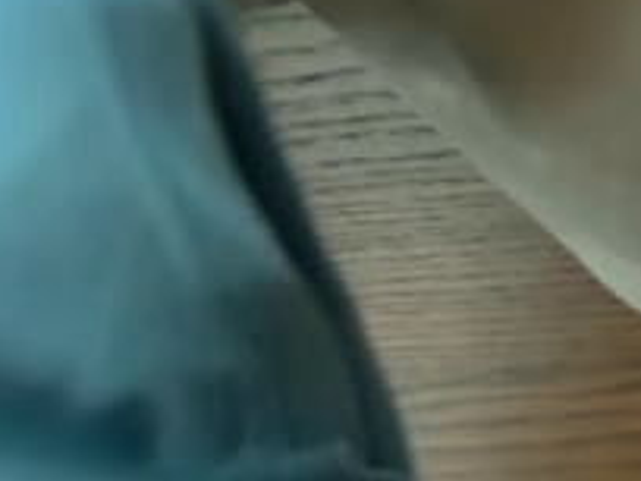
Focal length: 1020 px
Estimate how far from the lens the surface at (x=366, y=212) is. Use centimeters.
16.3 centimeters
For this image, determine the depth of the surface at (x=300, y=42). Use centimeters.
14.3 centimeters
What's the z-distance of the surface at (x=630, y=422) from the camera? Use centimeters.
19.4 centimeters
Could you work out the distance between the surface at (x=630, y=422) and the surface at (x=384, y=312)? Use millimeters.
56 millimeters
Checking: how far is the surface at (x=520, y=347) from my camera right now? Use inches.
7.2 inches
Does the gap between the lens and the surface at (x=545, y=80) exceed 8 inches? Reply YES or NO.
NO
